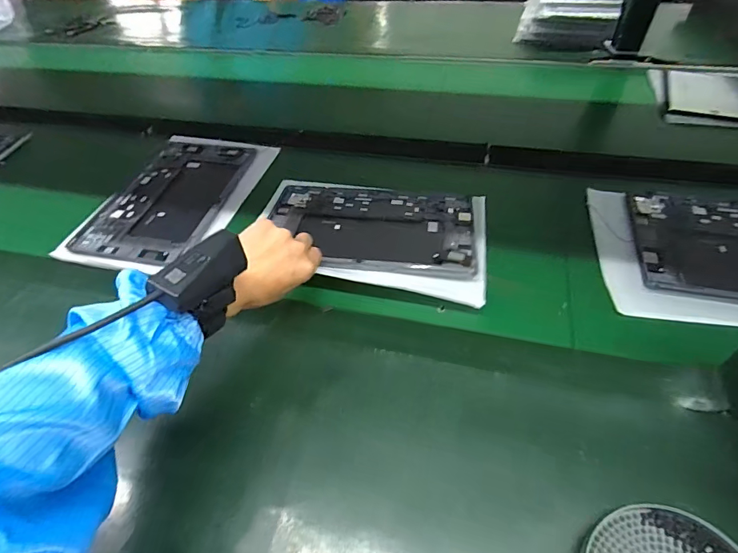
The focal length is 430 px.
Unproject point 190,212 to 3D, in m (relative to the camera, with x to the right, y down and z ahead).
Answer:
(-0.248, -0.089, 0.589)

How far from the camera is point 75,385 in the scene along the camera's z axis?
242 mm

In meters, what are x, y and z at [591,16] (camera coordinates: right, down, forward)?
(0.420, -0.495, 0.827)

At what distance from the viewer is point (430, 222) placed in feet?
1.773

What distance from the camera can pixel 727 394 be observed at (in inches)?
14.61

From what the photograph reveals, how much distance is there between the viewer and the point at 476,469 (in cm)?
35.5

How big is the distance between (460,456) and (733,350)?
249 mm

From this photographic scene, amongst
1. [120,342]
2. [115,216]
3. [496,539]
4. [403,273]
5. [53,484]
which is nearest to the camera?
[53,484]

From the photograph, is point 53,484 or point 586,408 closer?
point 53,484

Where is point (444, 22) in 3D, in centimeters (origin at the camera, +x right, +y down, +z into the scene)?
(20.5, -69.9, 118.4)

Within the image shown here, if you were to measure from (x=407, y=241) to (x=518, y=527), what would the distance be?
29.7cm

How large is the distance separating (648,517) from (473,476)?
0.123 m

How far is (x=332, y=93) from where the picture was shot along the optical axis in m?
1.081

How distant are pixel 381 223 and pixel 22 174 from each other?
629mm

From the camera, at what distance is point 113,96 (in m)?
2.282

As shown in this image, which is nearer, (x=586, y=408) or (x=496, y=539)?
(x=496, y=539)

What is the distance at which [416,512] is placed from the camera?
341 mm

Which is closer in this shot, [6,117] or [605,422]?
[605,422]

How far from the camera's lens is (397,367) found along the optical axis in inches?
16.28

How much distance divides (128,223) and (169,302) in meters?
0.372

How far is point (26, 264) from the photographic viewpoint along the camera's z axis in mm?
544

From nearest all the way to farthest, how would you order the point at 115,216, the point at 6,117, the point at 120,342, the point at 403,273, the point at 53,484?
the point at 53,484 → the point at 120,342 → the point at 403,273 → the point at 115,216 → the point at 6,117

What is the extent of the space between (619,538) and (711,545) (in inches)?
2.25
